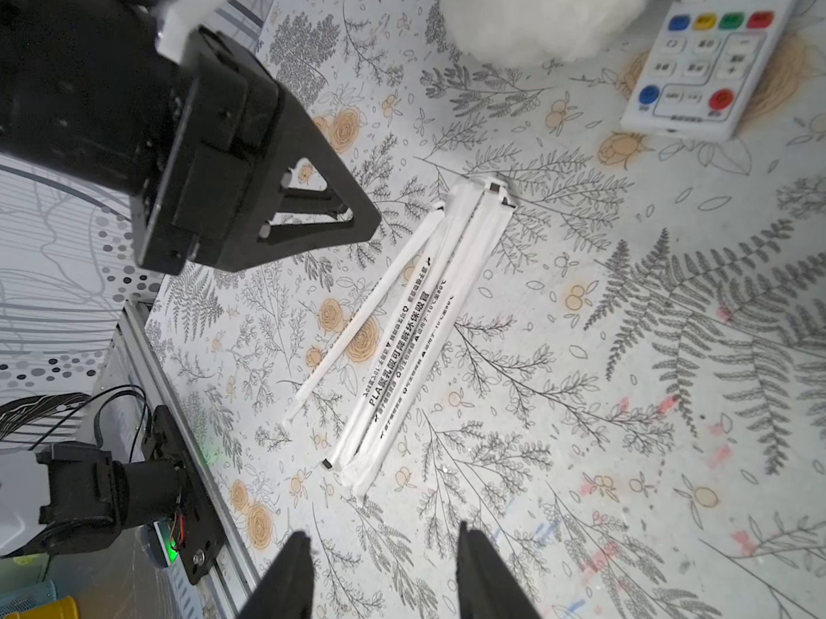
What's the hand-relative offset to the long white remote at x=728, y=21?
A: left 15.7cm, then down 12.7cm, then forward 15.9cm B: left 15.7cm, then up 12.7cm, then forward 15.9cm C: right 15.7cm, then up 12.7cm, then forward 15.9cm D: right 15.7cm, then down 12.7cm, then forward 15.9cm
C

From the fingertips, how far forward (along the gripper axis) is the white plush toy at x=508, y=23?
A: 18.3cm B: 33.2cm
A

Give the two-axis move, ignoring depth, that centers the gripper on the white plush toy.
A: right 6.1cm, then down 13.1cm B: right 6.1cm, then up 13.1cm C: left 6.1cm, then up 13.1cm D: left 6.1cm, then down 13.1cm
B

